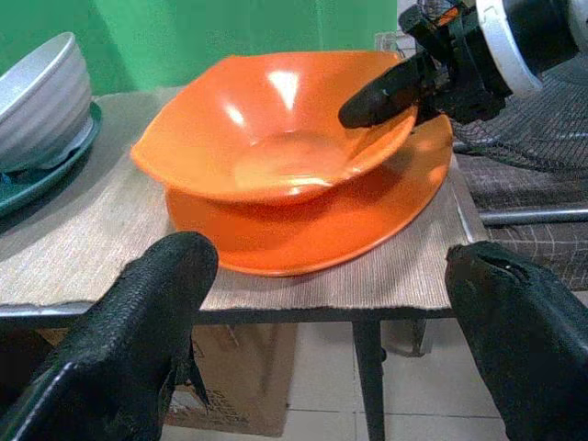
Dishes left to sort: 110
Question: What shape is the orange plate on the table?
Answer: The orange plate is round.

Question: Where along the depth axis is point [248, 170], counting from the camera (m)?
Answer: 0.296 m.

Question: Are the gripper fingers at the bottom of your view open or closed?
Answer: They are open.

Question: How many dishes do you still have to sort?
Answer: I still have 110 dishes to sort.

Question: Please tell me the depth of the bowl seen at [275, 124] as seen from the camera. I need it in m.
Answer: 0.327 m.

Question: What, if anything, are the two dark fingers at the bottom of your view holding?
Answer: Nothing.

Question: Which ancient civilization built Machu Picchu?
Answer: The Inca.

